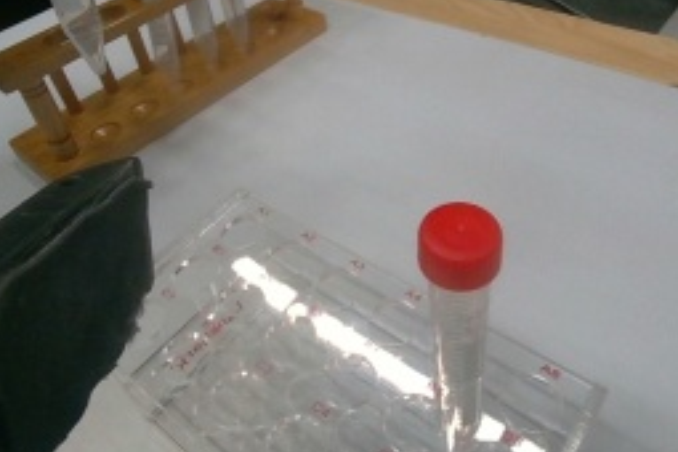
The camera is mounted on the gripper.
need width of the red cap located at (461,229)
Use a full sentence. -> The true width of the red cap located at (461,229) is 2.0 centimeters.
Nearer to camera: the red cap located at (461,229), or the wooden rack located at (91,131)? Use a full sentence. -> From the camera's viewpoint, the closer of the red cap located at (461,229) and the wooden rack located at (91,131) is the red cap.
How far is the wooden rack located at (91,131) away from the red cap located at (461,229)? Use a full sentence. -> The distance separating the wooden rack located at (91,131) and the red cap located at (461,229) is roughly 31.6 centimeters.
